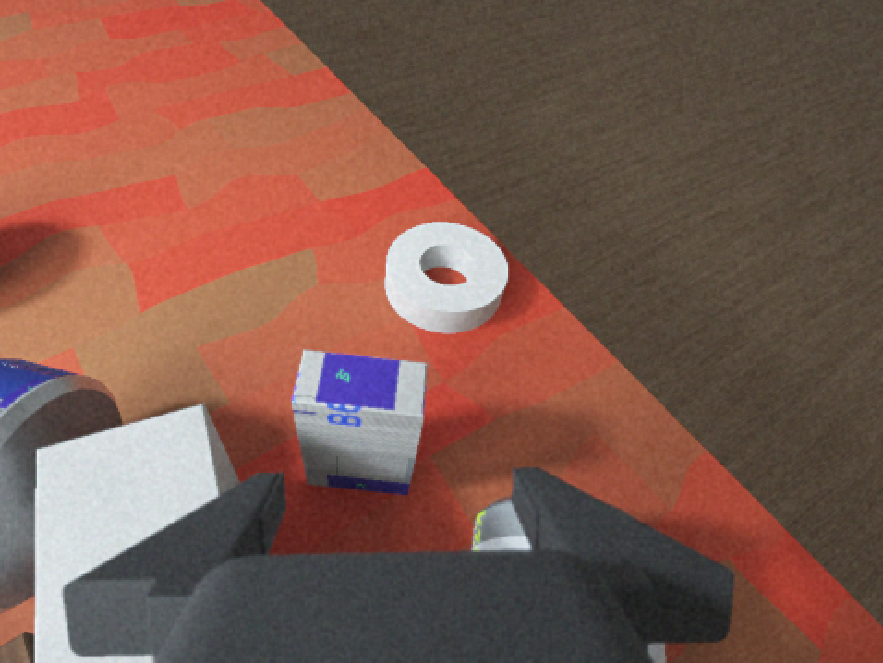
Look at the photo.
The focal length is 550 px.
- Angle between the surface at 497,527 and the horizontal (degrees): 58°
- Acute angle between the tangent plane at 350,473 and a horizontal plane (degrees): 90°
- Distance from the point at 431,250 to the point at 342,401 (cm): 15.5 cm
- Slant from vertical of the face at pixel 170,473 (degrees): 90°
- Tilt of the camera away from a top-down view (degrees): 37°
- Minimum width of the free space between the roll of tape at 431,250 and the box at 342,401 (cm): 7.3 cm
